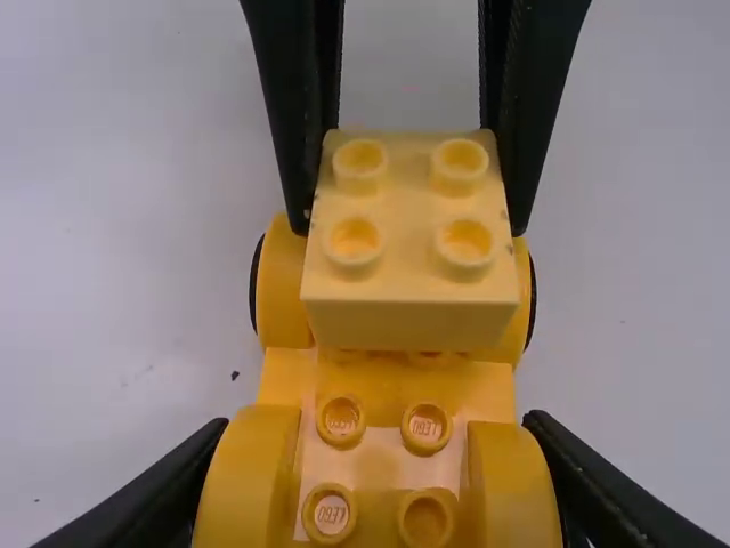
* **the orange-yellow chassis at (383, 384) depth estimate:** 8.7 cm
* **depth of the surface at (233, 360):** 11.4 cm
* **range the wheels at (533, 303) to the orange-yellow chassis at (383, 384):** 3.6 cm
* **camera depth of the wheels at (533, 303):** 9.5 cm
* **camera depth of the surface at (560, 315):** 12.1 cm
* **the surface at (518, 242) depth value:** 9.3 cm
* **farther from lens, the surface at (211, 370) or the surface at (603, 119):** the surface at (603, 119)
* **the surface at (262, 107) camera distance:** 16.3 cm
